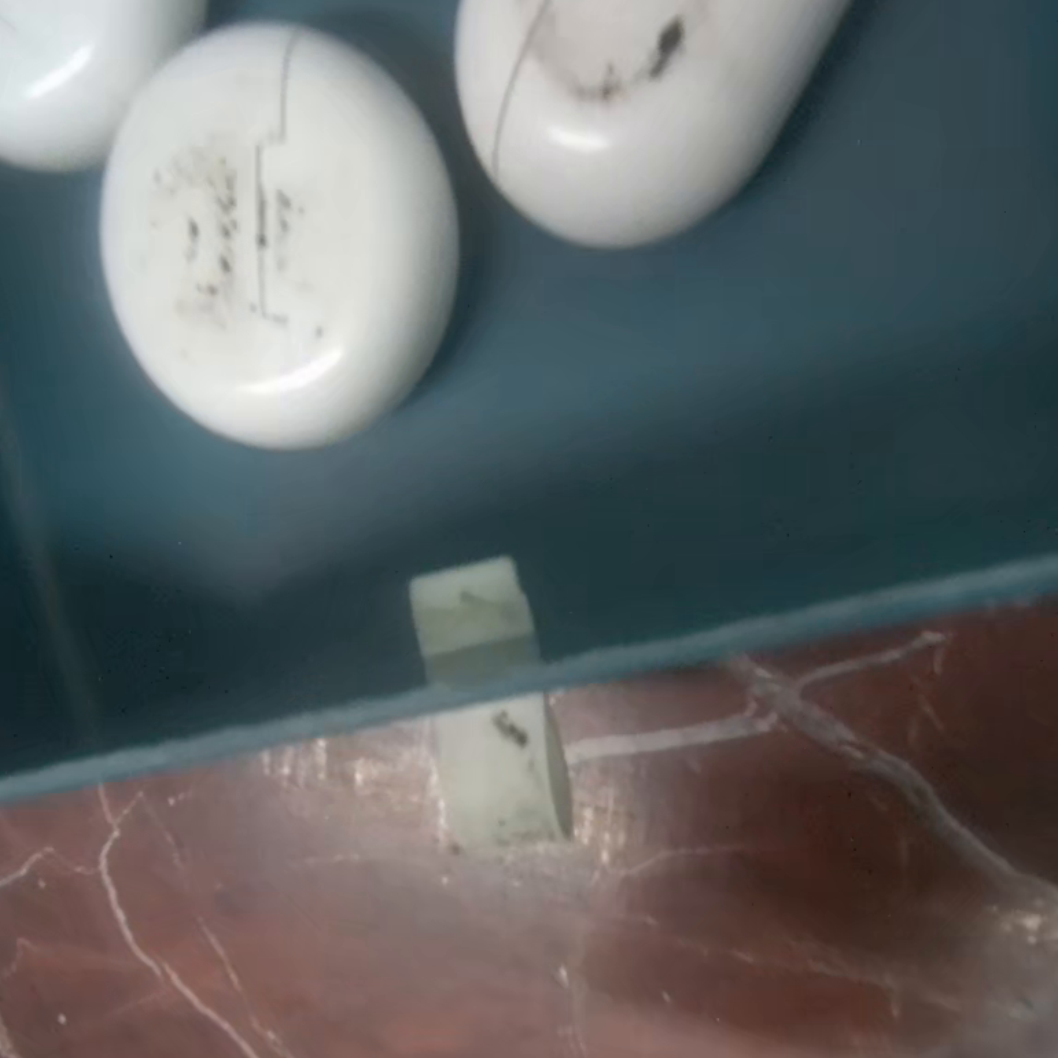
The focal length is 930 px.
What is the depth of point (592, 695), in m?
0.140
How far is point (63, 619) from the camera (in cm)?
16.4
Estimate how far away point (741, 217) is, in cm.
12.1
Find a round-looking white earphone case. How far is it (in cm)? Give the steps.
Location: (283, 229)
Endpoints: (102, 236), (457, 236)
Apparent span = 457 - 102 = 355 px
True span ≈ 5.0 cm
Distance = focal length · true span / apparent span = 930 · 5.0 / 355 = 13.1 cm
